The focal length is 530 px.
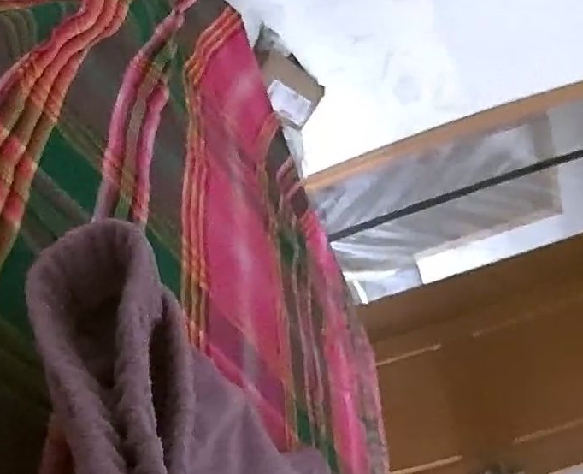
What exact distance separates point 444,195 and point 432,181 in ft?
0.278

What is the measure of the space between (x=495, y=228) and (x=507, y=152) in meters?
0.371

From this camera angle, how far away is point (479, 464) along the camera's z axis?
1.534 metres

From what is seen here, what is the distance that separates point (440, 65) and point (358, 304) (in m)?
1.244

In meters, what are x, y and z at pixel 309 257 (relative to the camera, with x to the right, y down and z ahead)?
(0.024, 0.026, 0.688)

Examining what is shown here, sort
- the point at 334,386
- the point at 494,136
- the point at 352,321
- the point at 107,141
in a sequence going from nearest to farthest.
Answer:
the point at 107,141, the point at 334,386, the point at 352,321, the point at 494,136

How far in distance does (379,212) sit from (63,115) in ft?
6.488

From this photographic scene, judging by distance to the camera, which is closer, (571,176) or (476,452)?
(476,452)

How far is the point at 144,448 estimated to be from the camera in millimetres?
91

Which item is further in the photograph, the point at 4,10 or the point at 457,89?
the point at 457,89

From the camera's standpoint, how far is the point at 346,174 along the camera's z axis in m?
1.722

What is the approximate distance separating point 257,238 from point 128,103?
19.3cm

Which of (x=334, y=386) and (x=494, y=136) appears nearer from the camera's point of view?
(x=334, y=386)

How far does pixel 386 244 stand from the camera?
2.258 metres

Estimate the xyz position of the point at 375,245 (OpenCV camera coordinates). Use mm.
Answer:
(362, 24, 2261)

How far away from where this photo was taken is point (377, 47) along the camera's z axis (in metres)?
1.490

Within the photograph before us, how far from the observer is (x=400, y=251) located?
7.494ft

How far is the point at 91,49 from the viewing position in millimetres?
297

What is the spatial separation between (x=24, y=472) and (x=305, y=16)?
4.863 feet

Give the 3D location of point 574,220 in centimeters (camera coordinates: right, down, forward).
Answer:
(133.7, -16.0, 223.8)

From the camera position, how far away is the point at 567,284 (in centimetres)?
198.1

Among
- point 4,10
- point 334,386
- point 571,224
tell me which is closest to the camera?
point 4,10

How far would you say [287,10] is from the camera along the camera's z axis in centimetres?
142.0
